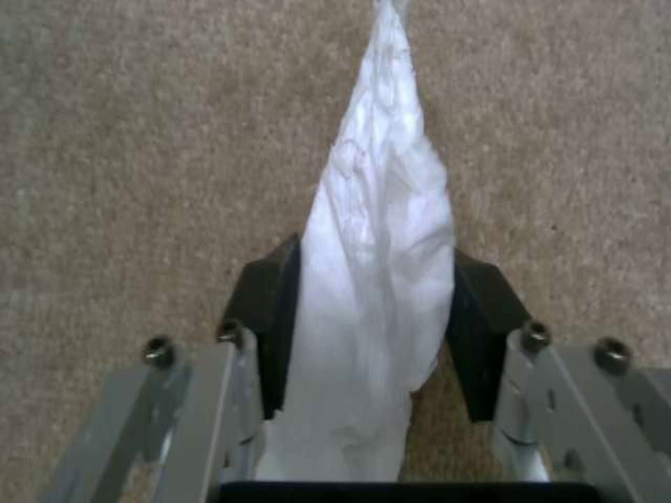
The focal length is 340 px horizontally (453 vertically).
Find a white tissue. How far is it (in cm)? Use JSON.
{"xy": [378, 238], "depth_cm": 10.8}
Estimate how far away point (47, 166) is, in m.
0.122
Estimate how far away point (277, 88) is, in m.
0.127
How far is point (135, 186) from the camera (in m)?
0.122
